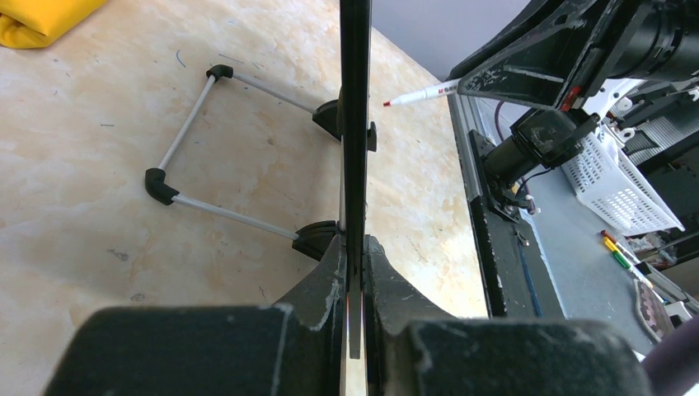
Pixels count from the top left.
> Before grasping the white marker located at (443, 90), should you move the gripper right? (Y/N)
Y.
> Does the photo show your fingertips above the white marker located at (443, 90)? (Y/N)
N.
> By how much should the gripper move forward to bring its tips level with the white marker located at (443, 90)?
6.3 inches.
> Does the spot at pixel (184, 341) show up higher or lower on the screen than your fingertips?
Lower.
